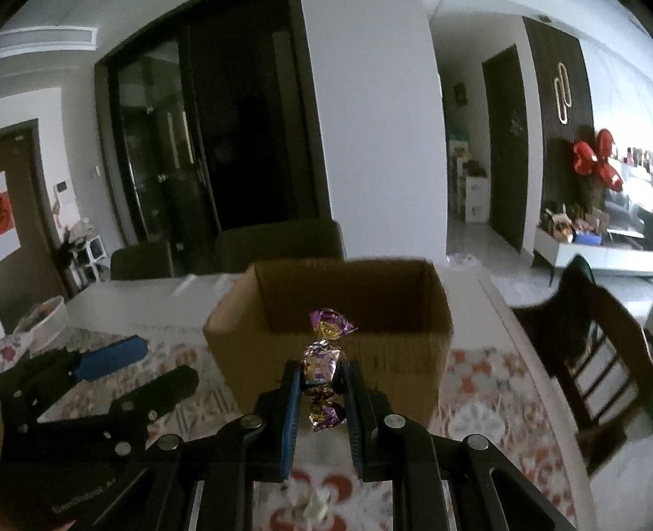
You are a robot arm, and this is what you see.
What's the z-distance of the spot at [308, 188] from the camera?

1469 mm

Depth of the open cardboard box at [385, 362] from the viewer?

214 mm

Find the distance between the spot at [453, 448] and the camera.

64 mm

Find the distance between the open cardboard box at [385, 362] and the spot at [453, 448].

153 mm

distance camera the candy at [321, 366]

109 mm

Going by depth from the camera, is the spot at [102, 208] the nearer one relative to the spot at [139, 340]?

no

